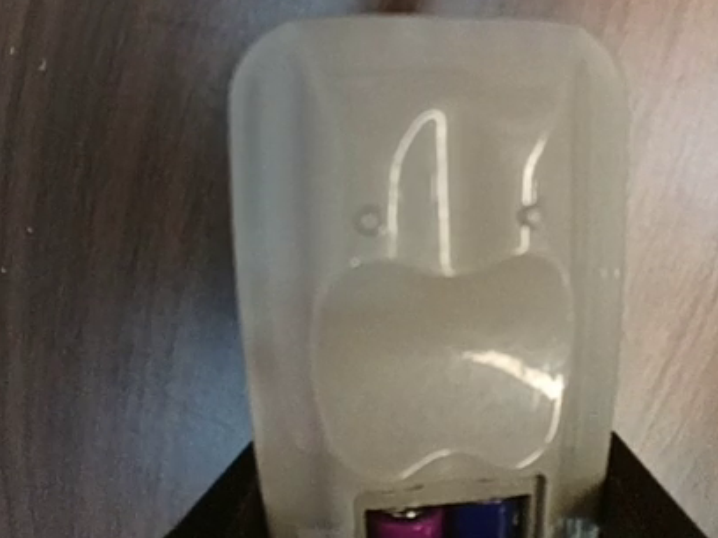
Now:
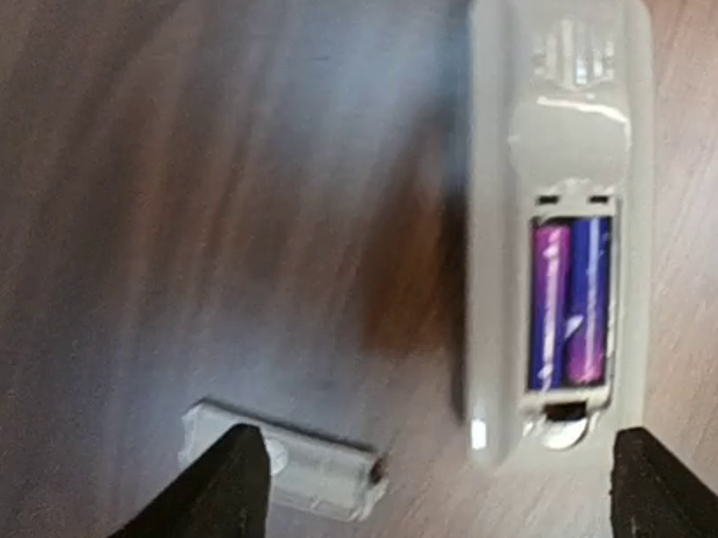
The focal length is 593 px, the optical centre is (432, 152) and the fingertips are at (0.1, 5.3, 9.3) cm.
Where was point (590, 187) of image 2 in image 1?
[483, 465]
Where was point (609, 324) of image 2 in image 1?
out of view
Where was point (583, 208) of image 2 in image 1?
[470, 492]
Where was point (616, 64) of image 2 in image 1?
[548, 212]
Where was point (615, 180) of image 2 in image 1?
[532, 450]
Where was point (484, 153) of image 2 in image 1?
[268, 408]
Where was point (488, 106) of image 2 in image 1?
[266, 329]
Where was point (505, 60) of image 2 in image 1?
[299, 230]
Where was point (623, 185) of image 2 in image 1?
[550, 448]
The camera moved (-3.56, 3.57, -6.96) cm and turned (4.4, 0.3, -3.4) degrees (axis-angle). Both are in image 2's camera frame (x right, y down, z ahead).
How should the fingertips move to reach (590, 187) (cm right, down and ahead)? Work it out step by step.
In image 1: (483, 465)
Lens distortion: large, but it mostly cancels out here
Without the rotation = (483, 465) rotated by (-4.4, -0.3, 3.4) degrees = (461, 528)
Parallax in y = 528 − 187 = 341 px
Pixels from centre = 528 − 152 = 376 px
Depth = (focal length × move down − pixels from centre × move ahead) ÷ parallax = (593 × 3.57 − 376 × (-6.96)) ÷ 341 = (2117.01 − (-2616.96)) ÷ 341 = 4733.97 ÷ 341 = 13.9 cm
Right of the camera = (x − centre x) × depth ÷ focal length = (590 − 432) × 13.9 ÷ 593 = 3.7 cm
Down from the camera = (y − centre y) × depth ÷ focal length = (187 − 152) × 13.9 ÷ 593 = 0.8 cm
From the fingertips = (right, down, depth) − fingertips = (3.7, 0.8, 13.9) − (0.1, 5.3, 9.3) = (3.6, -4.5, 4.6) cm
Is that point where the fingertips would close? no
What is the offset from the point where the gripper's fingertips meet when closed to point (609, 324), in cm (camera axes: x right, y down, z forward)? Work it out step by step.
In image 1: out of view, so can't triangulate
Depth ≈ 14.1 cm
Right of the camera ≈ 4.5 cm
Down from the camera ≈ 4.3 cm
From the fingertips = (right, down, depth) − fingertips = (4.5, 4.3, 14.1) − (0.1, 5.3, 9.3) = (4.4, -1.0, 4.8) cm
Is that point where the fingertips would close? no
